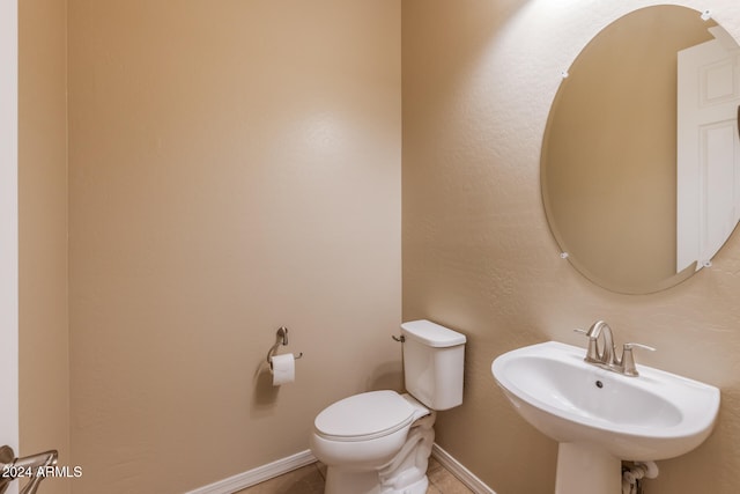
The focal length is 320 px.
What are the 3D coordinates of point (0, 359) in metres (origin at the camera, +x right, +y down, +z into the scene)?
(-0.51, 0.16, 0.45)

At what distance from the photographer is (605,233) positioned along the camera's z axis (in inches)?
42.8

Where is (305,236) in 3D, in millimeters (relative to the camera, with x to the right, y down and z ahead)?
(-349, -57, 1746)

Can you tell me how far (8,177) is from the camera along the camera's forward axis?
1.55 ft

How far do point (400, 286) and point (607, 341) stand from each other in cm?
119

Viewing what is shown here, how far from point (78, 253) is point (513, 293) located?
1794mm

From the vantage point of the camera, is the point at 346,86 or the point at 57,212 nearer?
the point at 57,212

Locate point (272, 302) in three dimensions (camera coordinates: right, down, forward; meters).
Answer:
(-0.51, 0.29, 1.67)

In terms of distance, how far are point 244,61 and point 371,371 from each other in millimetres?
1839

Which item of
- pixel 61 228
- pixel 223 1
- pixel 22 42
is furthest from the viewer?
pixel 223 1

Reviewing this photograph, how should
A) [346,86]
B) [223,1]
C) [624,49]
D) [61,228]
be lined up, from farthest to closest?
[346,86], [223,1], [61,228], [624,49]

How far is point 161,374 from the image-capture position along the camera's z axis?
1.44m

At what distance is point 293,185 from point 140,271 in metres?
0.79

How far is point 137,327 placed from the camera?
1.40 m

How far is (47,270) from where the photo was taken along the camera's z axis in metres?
1.08

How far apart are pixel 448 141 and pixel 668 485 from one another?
1537 mm

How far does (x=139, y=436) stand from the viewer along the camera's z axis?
55.4 inches

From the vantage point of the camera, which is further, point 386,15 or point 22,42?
point 386,15

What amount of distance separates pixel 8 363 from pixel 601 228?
1479 mm

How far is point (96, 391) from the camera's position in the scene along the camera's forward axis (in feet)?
4.37

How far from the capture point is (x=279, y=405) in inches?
66.9

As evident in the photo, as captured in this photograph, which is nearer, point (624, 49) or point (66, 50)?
point (624, 49)

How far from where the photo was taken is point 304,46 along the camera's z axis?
1.73 m
